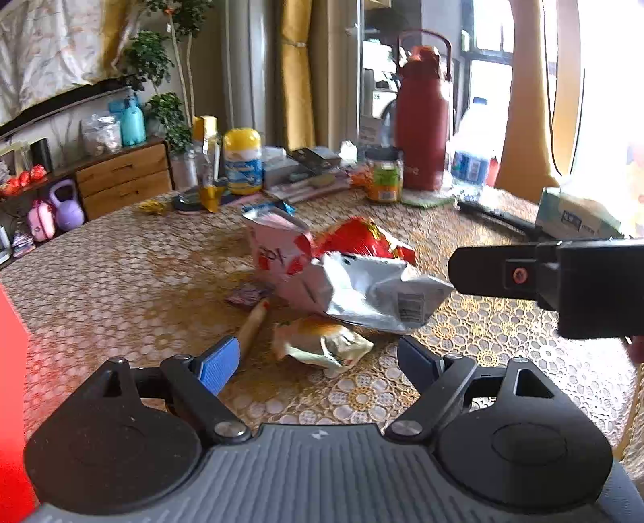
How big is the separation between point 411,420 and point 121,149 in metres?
1.65

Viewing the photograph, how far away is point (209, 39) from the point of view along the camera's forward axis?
124.4 centimetres

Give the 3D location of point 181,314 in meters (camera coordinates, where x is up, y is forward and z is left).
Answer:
(-0.043, 0.257, 0.128)

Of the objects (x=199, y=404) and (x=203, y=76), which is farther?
(x=203, y=76)

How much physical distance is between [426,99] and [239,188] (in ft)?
1.15

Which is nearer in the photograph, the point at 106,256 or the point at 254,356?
the point at 254,356

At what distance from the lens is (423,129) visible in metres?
0.45

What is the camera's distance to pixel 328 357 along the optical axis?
0.608 ft

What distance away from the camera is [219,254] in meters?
0.34

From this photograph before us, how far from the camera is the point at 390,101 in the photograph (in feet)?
5.24

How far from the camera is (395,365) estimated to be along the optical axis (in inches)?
8.22

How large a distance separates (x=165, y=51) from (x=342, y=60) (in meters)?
0.95

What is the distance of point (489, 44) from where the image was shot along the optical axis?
67.68 inches

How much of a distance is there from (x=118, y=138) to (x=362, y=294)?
5.148 ft

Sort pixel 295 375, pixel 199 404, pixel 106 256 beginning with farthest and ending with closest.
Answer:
pixel 106 256, pixel 295 375, pixel 199 404

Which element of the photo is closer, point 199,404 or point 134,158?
point 199,404

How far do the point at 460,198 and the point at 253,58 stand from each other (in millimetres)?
1366

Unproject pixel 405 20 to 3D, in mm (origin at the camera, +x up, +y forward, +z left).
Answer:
(1809, 1582, -625)

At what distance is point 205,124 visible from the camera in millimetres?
380

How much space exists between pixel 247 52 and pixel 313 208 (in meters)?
1.35

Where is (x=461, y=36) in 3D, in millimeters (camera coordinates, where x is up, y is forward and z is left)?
(1958, 1774, -1192)

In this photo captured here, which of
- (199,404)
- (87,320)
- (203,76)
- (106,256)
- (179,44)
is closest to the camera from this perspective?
(199,404)

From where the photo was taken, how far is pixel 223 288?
11.34 inches
